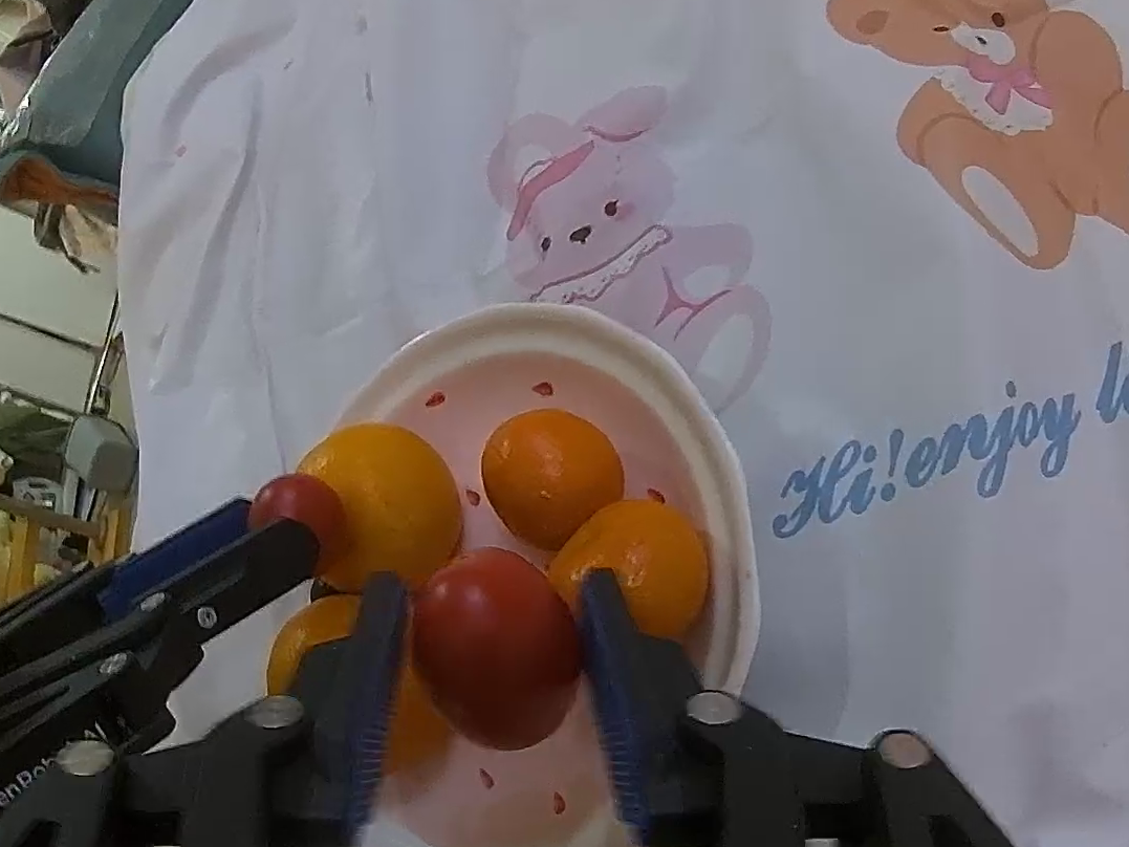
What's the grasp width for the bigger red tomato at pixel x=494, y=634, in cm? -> 2.8
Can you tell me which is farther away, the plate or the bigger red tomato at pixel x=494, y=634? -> plate
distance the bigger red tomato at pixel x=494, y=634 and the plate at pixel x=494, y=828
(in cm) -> 12.0
